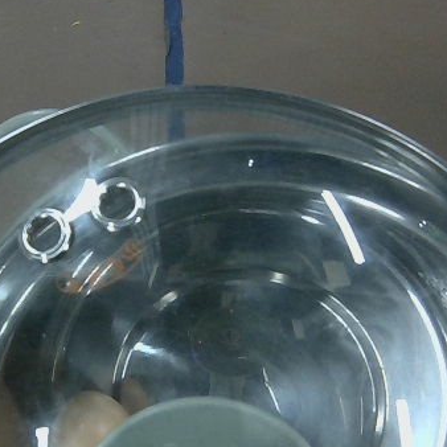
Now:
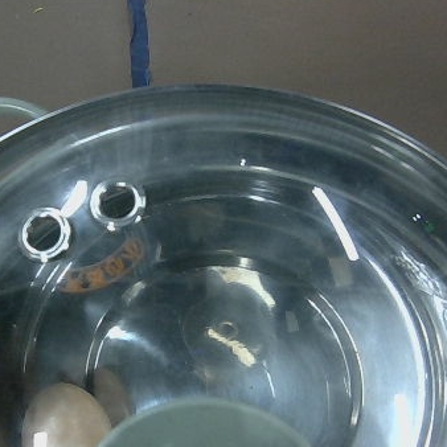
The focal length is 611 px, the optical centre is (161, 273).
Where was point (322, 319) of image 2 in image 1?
[353, 331]
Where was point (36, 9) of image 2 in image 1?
[74, 23]
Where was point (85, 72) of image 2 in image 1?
[120, 85]
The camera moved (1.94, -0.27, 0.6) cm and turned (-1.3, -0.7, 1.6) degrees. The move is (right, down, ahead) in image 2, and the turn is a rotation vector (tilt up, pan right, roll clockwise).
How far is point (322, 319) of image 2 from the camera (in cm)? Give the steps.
In image 1: (353, 331)
Lens distortion: small
With the camera's turn undone = (353, 331) rotated by (1.3, 0.7, -1.6) degrees = (362, 312)
Shift in x = 362 - 322 = 40 px
Pixels from centre = 362 - 161 = 201 px
Depth = (focal length · move right - pixels from centre · move ahead) / shift = (611 · 1.94 - 201 · 0.6) / 40 = (1185.34 - 120.6) / 40 = 1064.74 / 40 = 26.6 cm
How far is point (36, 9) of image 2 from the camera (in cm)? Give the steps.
In image 1: (74, 23)
Lens distortion: small
With the camera's turn undone = (74, 23) rotated by (1.3, 0.7, -1.6) degrees = (74, 10)
Shift in x = 74 - 36 = 38 px
Pixels from centre = 74 - 161 = -87 px
Depth = (focal length · move right - pixels from centre · move ahead) / shift = (611 · 1.94 - (-87) · 0.6) / 38 = (1185.34 - (-52.2)) / 38 = 1237.54 / 38 = 32.6 cm
